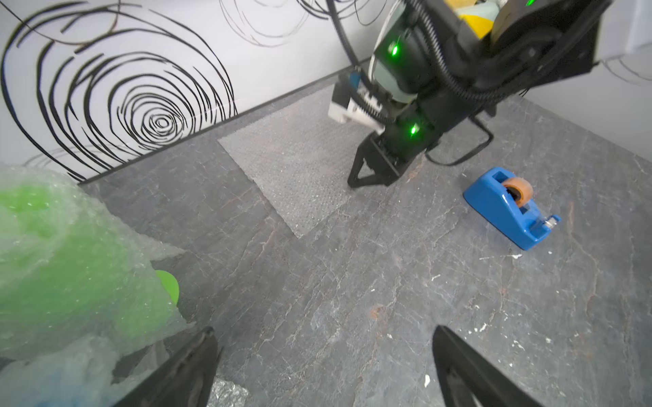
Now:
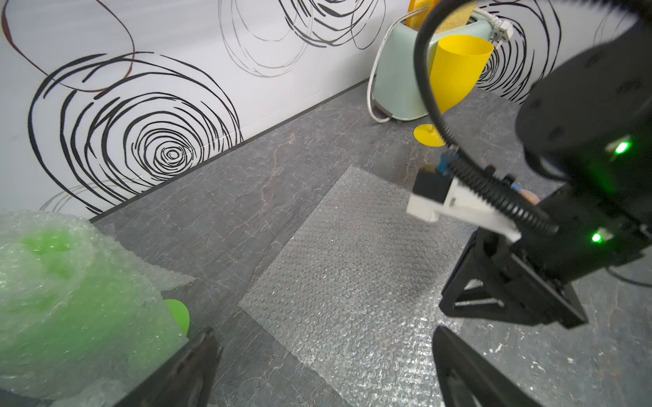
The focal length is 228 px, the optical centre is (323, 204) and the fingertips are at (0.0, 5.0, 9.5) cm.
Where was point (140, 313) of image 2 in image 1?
[127, 279]
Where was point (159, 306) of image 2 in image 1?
[148, 273]
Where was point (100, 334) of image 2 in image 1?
[84, 297]
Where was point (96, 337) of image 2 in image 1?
[81, 300]
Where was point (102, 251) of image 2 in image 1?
[86, 210]
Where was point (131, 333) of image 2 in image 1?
[118, 298]
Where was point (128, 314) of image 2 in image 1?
[115, 279]
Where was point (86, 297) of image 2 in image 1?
[69, 258]
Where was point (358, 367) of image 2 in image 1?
[347, 342]
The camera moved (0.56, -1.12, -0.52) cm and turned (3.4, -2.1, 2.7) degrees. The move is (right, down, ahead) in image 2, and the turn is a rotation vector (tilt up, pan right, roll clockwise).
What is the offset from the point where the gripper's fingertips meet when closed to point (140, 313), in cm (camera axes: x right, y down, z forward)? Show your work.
In image 1: (127, 279)
Lens distortion: small, but non-square pixels can throw off triangulation
Depth ≈ 19.3 cm
Right of the camera ≈ -15.6 cm
Down from the camera ≈ 8.7 cm
Offset = (right, down, depth) - fingertips = (-15.6, 8.7, 19.3) - (0.0, 5.0, 9.5) = (-15.6, 3.7, 9.8) cm
Is that point where the fingertips would close? no
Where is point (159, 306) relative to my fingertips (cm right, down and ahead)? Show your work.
In image 1: (148, 273)
Lens distortion: small, but non-square pixels can throw off triangulation
Depth ≈ 20.9 cm
Right of the camera ≈ -15.1 cm
Down from the camera ≈ 8.8 cm
Offset = (right, down, depth) - fingertips = (-15.1, 8.8, 20.9) - (0.0, 5.0, 9.5) = (-15.1, 3.8, 11.4) cm
Is that point where the fingertips would close? no
